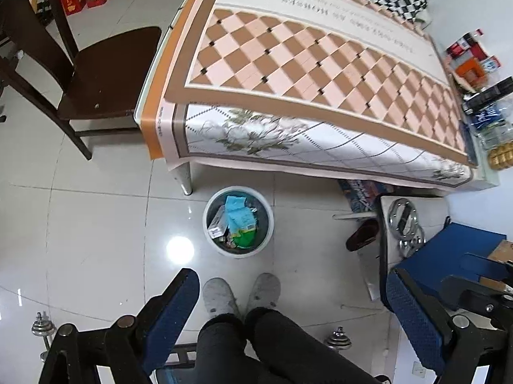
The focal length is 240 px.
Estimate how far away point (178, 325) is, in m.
0.095
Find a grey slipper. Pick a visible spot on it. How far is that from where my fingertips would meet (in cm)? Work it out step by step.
Where the fingertips would meet: pixel (290, 264), depth: about 13.1 cm
Grey slipper: pixel (266, 290), depth: about 99.9 cm
Forward = object depth - fingertip depth = 99.9 - 13.1 = 86.8 cm
Right of the fingertips: about -10.7 cm
Down from the fingertips: about 35.2 cm
Total distance = sqrt(forward^2 + right^2 + down^2) = sqrt(86.8^2 + (-10.7)^2 + 35.2^2) = 94.3 cm
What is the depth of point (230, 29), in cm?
43.2
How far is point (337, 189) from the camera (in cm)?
130.0
